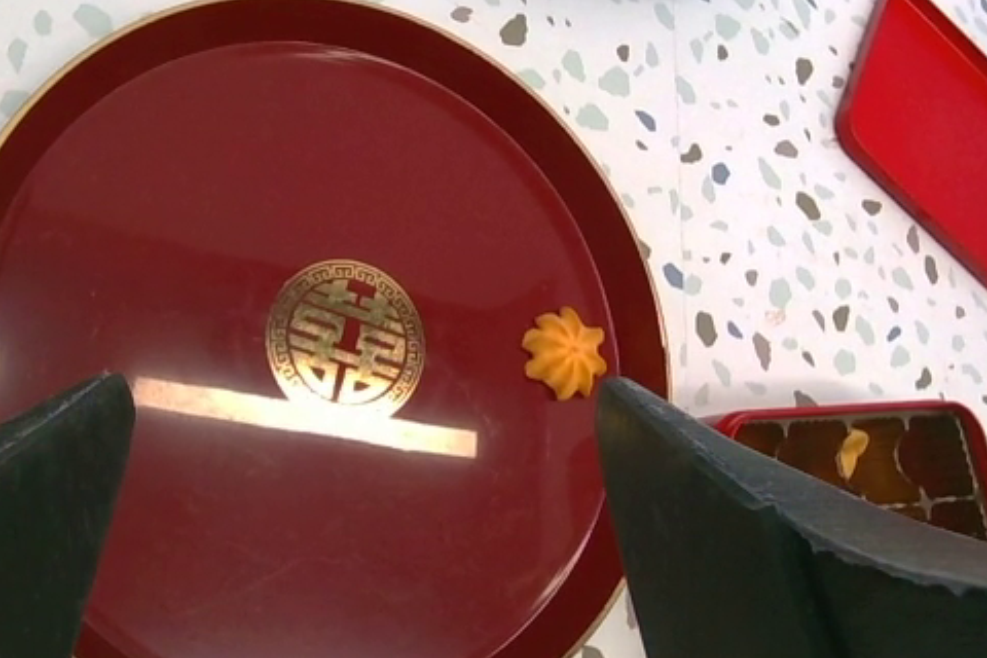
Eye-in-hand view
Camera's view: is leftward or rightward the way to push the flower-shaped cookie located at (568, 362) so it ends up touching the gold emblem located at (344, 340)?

leftward

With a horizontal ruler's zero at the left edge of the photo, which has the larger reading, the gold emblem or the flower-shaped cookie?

the flower-shaped cookie

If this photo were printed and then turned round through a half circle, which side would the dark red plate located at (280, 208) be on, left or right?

right

